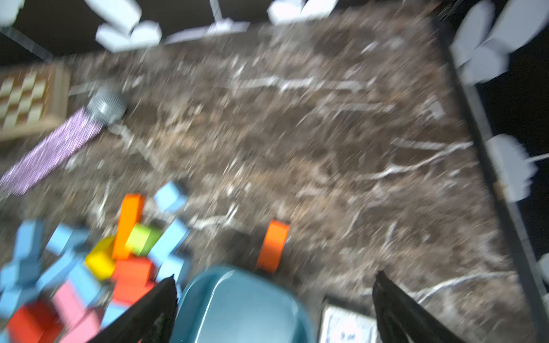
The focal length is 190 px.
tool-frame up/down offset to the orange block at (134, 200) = 4 in down.
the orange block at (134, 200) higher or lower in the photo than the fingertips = Higher.
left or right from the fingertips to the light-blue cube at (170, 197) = Left.
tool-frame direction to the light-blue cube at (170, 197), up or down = Down.
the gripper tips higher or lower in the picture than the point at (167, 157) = Lower.
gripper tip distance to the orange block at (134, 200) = 13 in.
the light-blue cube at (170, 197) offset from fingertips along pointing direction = 8 in.
